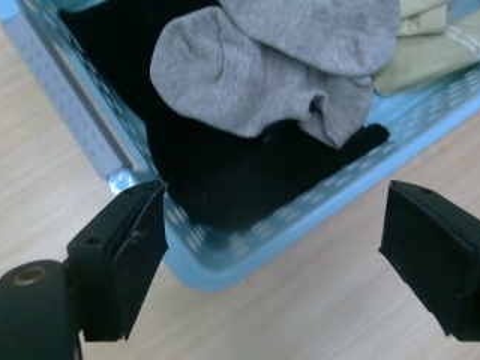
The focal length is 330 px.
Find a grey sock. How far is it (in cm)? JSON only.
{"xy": [228, 81], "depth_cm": 20.1}
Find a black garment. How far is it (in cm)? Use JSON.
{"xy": [234, 176], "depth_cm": 20.6}
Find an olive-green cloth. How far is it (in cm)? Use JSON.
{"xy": [431, 56], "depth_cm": 21.8}
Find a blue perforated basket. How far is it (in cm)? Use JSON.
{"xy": [213, 257], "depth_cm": 15.6}
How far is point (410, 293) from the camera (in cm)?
23.2
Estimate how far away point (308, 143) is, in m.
0.21
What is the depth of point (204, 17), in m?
0.20
